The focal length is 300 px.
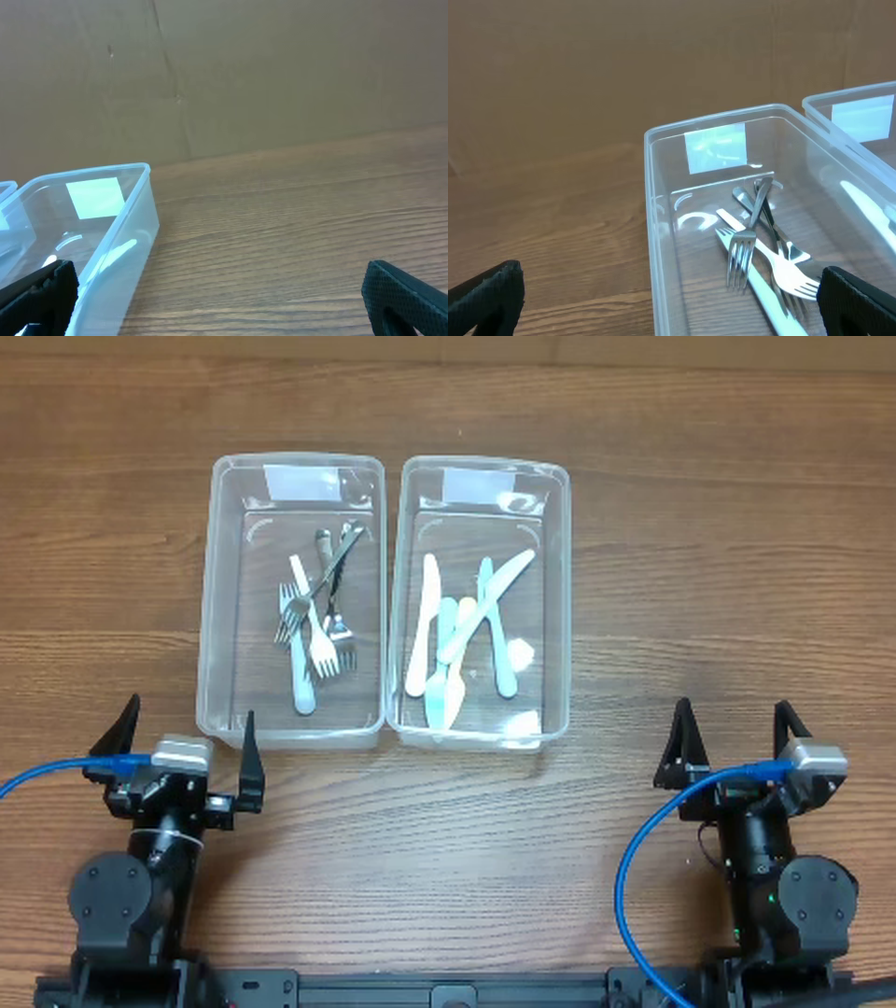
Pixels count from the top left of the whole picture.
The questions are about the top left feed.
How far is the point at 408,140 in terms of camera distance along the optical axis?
1.821 feet

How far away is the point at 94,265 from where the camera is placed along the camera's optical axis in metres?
0.244

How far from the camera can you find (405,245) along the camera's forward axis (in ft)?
1.101

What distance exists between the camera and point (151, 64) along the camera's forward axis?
55.9 cm

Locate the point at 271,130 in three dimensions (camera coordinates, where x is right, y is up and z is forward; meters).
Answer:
(0.096, 0.076, 0.611)

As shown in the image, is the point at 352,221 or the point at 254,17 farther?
the point at 254,17

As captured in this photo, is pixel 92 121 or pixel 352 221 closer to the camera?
pixel 352 221

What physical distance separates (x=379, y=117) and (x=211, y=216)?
1.284 ft

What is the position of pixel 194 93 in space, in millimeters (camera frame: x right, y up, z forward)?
(-57, 143, 582)

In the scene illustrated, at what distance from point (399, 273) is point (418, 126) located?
24.59 inches

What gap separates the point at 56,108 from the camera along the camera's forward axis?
1.979 feet

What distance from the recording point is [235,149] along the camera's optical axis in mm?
632

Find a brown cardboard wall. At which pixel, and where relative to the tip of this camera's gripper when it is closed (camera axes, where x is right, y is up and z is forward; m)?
(246, 65), offset (0.045, 0.222, 0.461)

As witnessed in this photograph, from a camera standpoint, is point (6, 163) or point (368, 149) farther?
point (6, 163)

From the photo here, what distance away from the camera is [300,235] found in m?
0.379

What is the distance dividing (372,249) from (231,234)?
16.8 cm

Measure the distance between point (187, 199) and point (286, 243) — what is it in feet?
0.641

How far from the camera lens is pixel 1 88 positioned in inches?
23.08
